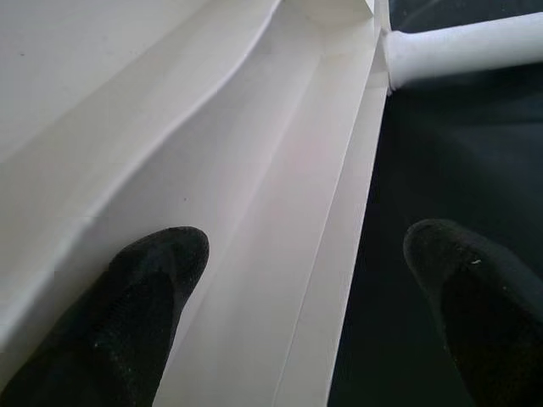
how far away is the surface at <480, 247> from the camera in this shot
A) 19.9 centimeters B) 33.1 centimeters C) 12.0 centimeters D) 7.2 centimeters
D
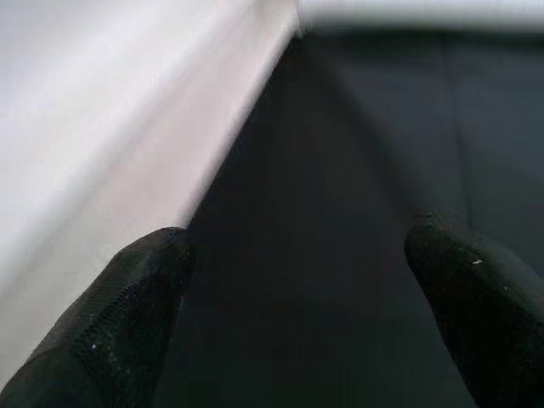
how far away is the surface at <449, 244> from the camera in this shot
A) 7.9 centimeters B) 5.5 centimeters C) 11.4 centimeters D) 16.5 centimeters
A
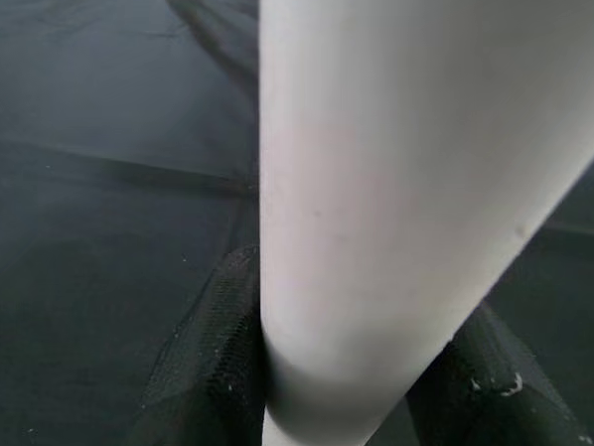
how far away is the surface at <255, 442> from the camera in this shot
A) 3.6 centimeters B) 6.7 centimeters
B
